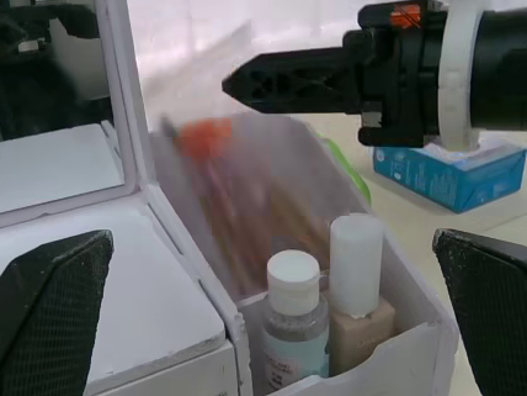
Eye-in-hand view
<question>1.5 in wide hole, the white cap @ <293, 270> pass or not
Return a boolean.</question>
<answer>true</answer>
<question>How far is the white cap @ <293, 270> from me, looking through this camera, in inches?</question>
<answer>Around 8.4 in.</answer>
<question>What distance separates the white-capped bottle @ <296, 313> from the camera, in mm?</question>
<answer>About 213 mm from the camera.</answer>
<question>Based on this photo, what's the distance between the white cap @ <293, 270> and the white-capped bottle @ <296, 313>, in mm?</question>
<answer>Roughly 19 mm in a straight line.</answer>
